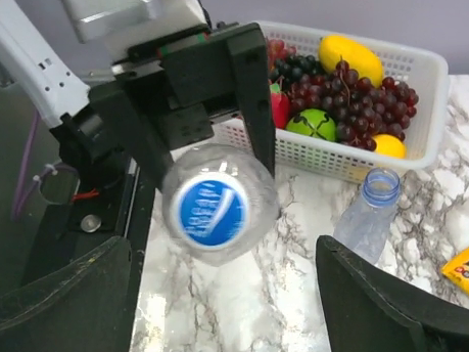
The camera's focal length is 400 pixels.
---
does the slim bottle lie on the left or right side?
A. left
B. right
B
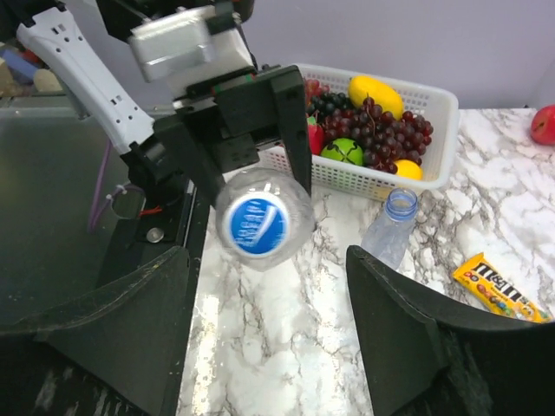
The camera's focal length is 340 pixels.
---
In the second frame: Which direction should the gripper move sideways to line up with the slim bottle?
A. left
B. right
B
